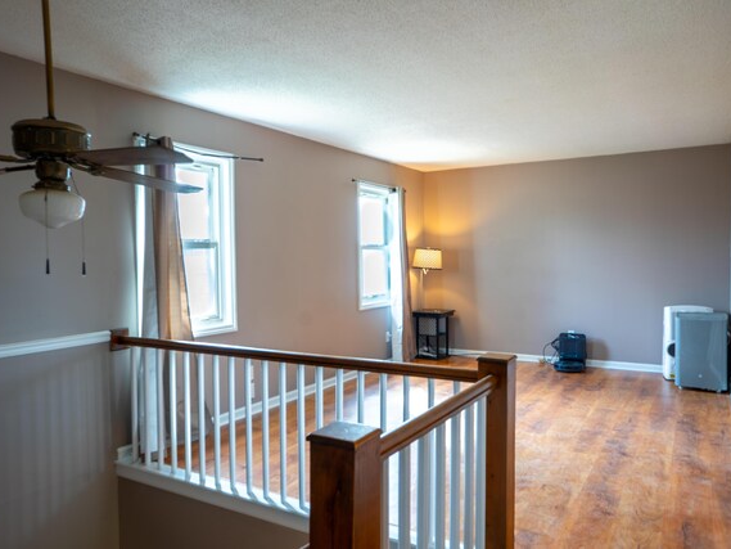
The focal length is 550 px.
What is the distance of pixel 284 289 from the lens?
15.4 ft

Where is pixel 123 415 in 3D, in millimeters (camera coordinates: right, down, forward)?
(-1497, 876, 3414)

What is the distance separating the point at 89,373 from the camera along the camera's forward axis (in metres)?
3.24

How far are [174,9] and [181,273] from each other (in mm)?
1734

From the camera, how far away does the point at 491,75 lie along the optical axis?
3.26 m

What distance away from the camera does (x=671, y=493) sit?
289cm

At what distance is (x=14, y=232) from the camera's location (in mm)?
2916

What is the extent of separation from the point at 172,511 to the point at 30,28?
2620mm

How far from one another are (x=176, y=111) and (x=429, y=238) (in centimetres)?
400

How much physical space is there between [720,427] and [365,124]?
11.5ft

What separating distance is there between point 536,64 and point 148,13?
2.04m

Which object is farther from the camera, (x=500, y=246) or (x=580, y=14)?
(x=500, y=246)

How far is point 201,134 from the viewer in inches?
156

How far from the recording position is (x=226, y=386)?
4105 millimetres

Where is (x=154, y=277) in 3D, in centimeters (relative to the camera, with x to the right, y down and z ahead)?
(-134, 2, 350)

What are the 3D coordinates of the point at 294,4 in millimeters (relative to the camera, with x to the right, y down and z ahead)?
(-303, -1158, 2349)

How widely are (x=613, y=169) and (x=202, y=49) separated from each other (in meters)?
4.69

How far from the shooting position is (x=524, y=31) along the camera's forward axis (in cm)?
263

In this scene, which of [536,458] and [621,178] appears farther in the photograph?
[621,178]

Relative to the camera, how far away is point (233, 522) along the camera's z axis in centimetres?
295

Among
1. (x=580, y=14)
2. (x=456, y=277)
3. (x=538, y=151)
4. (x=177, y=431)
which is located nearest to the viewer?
(x=580, y=14)

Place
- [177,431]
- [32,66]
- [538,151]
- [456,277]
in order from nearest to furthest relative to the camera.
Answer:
[32,66]
[177,431]
[538,151]
[456,277]

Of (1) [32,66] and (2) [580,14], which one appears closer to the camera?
(2) [580,14]
